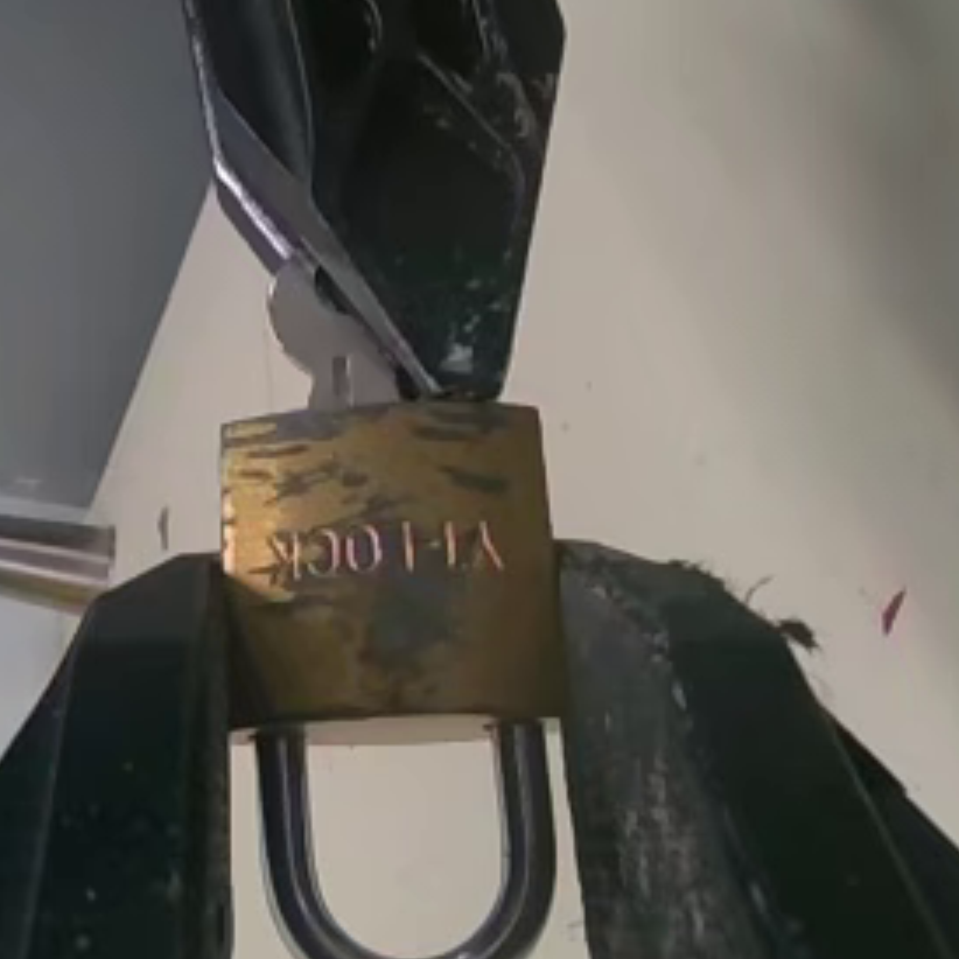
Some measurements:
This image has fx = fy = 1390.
1. Hey, how wide's the brass padlock seen at (383, 551), in cm?
2.3 cm
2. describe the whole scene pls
A worn brass padlock sits upside down between two dark gripper fingers, with its shackle pointing toward the bottom of the frame. A silver key is in the top edge of the lock body, with another dark gripper part right up against it. The background is a pale surface with a few specks and a grey area at the upper left.
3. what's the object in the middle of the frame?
It's a brass padlock with a silver shackle.
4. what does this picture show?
A close-up of dark gripper parts around a scuffed brass padlock with a key in it, over a pale surface.
